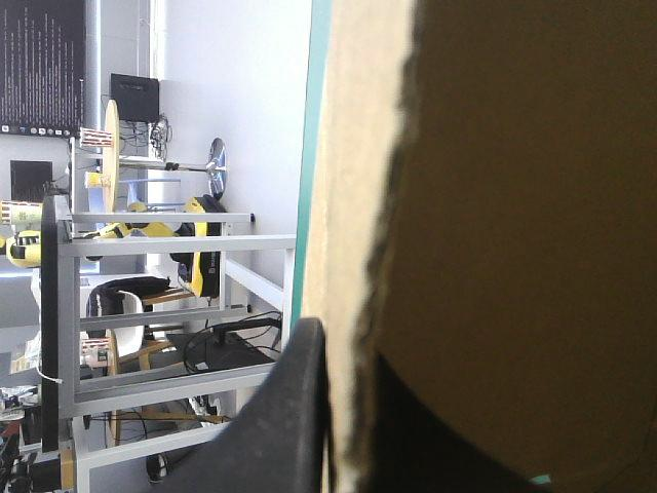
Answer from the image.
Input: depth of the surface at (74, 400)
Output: 183 centimeters
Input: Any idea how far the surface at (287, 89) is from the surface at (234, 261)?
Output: 122 centimeters
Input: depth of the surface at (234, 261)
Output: 334 centimeters
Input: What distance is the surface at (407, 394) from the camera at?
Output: 8 centimeters
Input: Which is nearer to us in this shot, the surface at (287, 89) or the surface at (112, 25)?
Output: the surface at (287, 89)
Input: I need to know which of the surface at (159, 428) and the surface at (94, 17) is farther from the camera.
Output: the surface at (94, 17)
